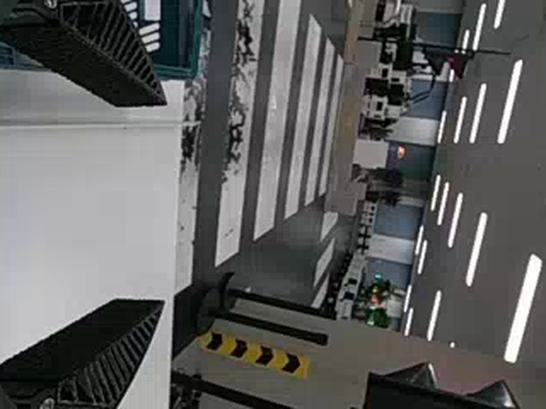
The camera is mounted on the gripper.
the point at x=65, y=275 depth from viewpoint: 0.5 metres.
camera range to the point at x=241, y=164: 2.8 metres.
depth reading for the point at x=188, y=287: 2.4 metres.
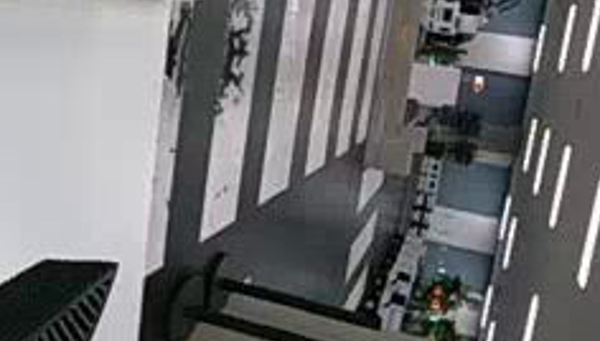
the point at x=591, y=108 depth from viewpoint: 7.2 metres.
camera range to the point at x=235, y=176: 2.9 metres.
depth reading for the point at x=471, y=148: 14.1 metres.
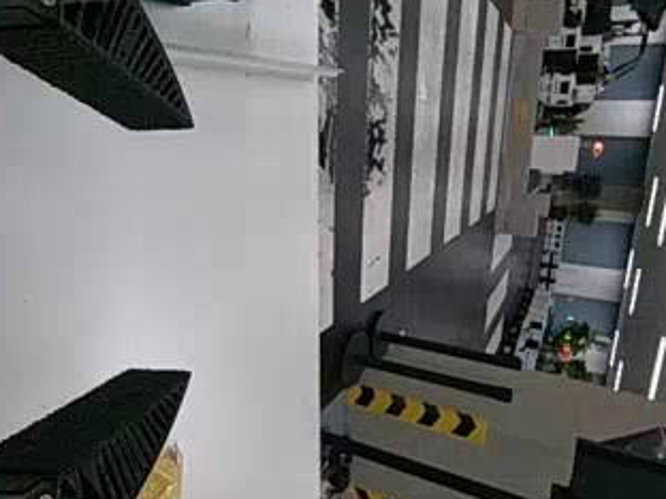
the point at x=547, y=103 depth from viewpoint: 8.1 metres.
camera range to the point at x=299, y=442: 0.7 metres.
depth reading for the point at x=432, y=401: 2.5 metres.
